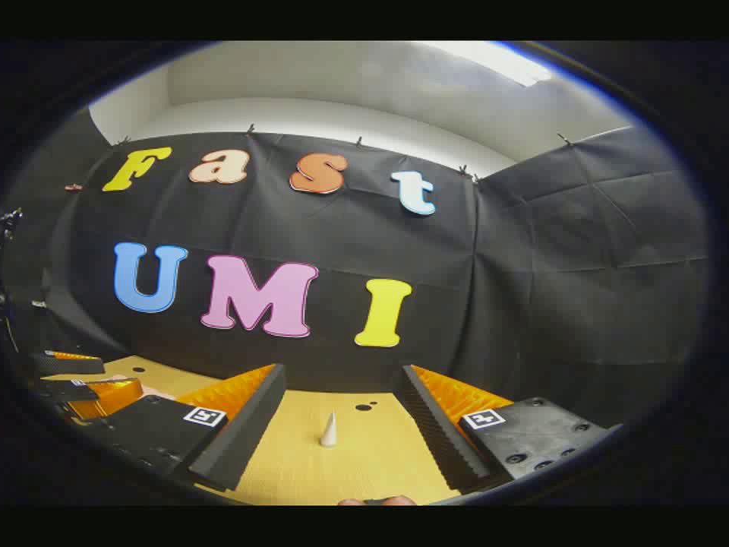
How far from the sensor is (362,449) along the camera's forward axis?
0.45 metres

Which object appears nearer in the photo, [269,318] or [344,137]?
[269,318]

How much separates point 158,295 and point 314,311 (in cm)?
64.7

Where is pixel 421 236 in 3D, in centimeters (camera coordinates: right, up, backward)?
(22.7, 16.8, -88.9)

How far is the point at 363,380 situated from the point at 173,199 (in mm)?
1134

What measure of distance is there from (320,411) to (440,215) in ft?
3.28

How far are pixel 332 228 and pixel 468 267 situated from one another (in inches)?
23.77

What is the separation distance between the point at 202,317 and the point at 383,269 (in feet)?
2.29

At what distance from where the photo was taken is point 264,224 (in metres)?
0.74

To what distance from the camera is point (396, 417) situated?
2.170 feet

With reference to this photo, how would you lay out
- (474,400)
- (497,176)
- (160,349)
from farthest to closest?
(497,176)
(160,349)
(474,400)

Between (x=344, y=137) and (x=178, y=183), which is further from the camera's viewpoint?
(x=344, y=137)

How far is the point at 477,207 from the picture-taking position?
3.249ft

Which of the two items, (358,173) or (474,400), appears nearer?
(474,400)

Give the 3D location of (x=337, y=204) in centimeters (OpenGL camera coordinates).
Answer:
(-9.5, 29.1, -81.5)

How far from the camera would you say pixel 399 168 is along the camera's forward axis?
91.2 centimetres

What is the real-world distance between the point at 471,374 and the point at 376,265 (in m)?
0.64

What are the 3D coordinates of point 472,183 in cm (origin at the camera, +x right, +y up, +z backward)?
(57.9, 54.9, -101.1)

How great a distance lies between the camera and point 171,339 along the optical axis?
612 mm

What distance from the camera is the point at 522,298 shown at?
72.4 centimetres

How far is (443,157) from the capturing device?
1.14 m

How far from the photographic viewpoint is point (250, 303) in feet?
2.31

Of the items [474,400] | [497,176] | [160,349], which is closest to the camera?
[474,400]
